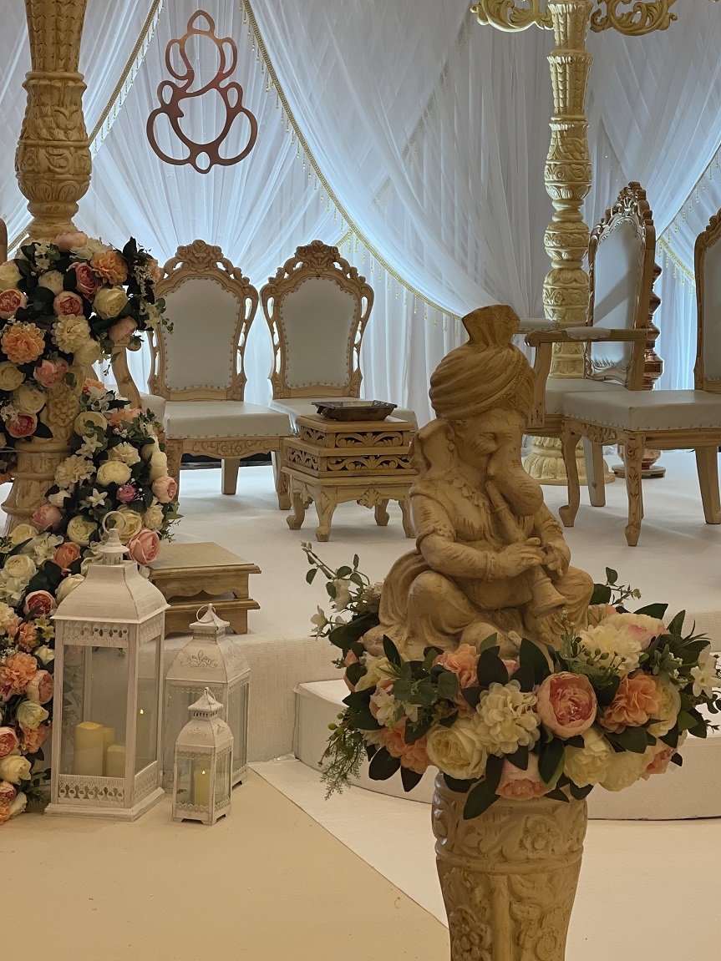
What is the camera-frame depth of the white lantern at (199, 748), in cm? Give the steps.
Edge pixels: (205, 688), (201, 821)
Physical span across the line of sight ≈ 34.9 cm
Span in pixels = √((205 - 201)² + (821 - 688)²) = 133 px
Focal length ≈ 2470 px
Distance from the camera = focal length × physical span / span in pixels = 2470 × 34.9 / 133 = 648.1 cm
